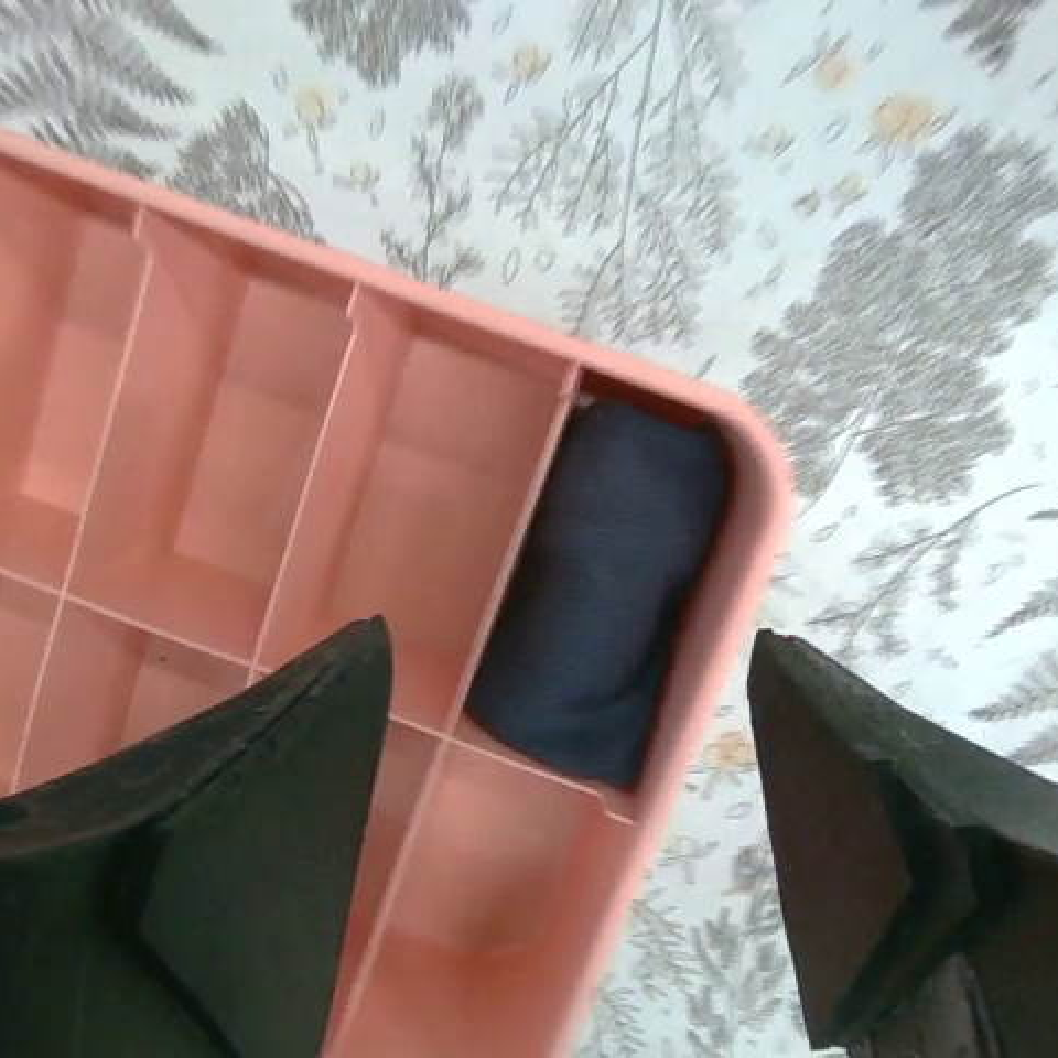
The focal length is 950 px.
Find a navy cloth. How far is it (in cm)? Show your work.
Location: (629, 516)
Endpoints: (545, 764), (655, 418)
Size in the image = sqrt((655 - 545)^2 + (764 - 418)^2) = 363 px
Real size ≈ 10.3 cm
Distance = focal length * real size / size in the image = 950 * 10.3 / 363 = 27.0 cm
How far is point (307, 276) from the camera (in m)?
0.306
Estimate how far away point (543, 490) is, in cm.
28.8
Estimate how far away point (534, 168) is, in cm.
30.8
